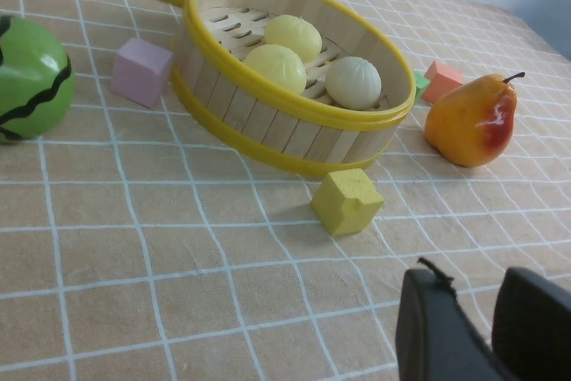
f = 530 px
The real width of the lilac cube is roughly 4.2cm.
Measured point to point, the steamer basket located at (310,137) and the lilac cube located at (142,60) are 14.1cm apart.
